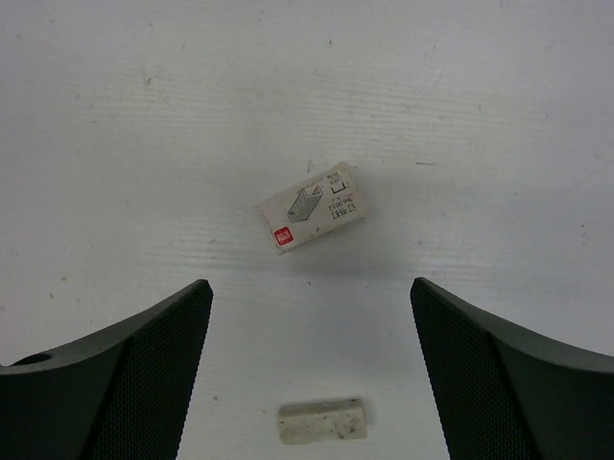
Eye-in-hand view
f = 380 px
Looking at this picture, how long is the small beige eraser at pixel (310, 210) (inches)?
Looks like 2.0 inches.
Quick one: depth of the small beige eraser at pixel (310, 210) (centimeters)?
Depth: 19.9 centimeters.
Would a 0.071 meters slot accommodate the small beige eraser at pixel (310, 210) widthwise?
Yes
